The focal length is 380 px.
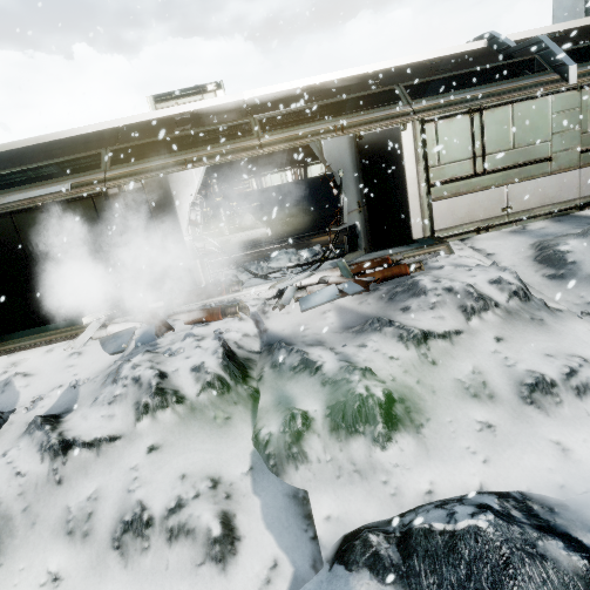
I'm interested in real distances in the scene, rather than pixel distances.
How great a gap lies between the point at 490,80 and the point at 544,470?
575 inches

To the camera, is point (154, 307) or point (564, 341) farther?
point (154, 307)

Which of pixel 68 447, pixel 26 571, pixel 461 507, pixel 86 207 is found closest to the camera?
pixel 461 507

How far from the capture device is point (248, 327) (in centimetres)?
698

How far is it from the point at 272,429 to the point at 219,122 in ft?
26.2

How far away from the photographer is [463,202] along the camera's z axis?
898 cm

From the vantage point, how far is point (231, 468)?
4.54 metres

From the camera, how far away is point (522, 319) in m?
5.96

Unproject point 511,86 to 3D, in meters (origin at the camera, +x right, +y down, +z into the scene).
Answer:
(5.03, -4.90, 8.78)

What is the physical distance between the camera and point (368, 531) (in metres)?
3.80

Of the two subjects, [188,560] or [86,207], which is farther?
[86,207]

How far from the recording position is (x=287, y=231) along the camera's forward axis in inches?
586

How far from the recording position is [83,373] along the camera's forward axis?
258 inches

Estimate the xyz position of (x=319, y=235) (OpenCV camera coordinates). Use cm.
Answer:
(84, -221, 1353)

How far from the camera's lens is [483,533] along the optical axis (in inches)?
130

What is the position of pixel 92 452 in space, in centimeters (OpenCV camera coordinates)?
(-251, 192, 461)

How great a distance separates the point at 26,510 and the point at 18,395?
2830 mm

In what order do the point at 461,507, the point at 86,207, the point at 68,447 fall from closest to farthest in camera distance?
the point at 461,507 < the point at 68,447 < the point at 86,207

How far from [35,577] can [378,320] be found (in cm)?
494

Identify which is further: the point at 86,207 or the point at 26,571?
the point at 86,207

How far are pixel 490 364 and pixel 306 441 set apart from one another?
267cm

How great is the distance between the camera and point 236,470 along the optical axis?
4.52 m

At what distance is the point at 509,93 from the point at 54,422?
1095cm
